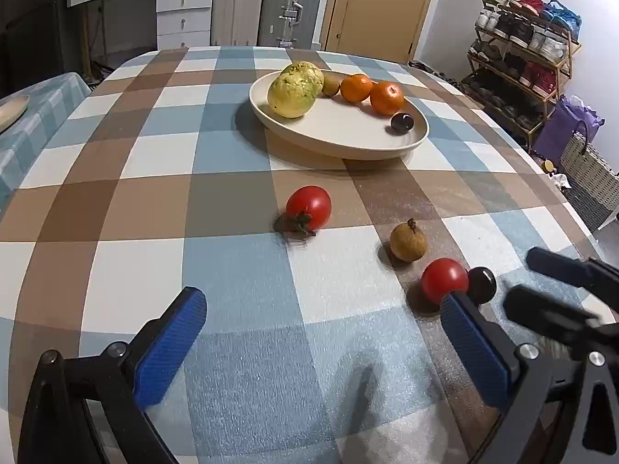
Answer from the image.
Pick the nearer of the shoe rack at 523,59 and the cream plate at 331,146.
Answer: cream plate
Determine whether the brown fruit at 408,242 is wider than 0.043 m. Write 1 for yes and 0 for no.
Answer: 0
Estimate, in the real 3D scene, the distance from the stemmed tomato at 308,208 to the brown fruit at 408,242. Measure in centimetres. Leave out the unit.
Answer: 6.7
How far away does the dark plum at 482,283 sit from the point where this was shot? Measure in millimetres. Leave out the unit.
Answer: 158
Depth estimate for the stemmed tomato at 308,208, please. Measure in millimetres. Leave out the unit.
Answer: 173
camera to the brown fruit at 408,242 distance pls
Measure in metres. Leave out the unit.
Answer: 0.172
